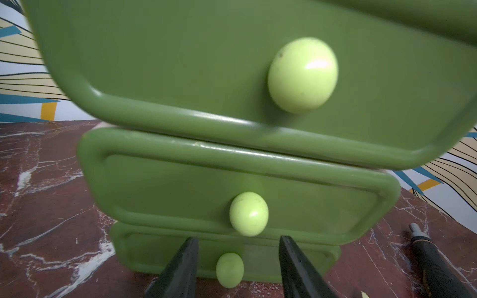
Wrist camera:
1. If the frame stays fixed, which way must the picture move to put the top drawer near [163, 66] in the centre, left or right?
right
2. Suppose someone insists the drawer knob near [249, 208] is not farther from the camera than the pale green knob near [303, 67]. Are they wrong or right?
wrong
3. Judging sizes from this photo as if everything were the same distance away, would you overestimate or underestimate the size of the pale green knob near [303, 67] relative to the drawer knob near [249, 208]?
overestimate
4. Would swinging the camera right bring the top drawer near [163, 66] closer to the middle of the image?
no
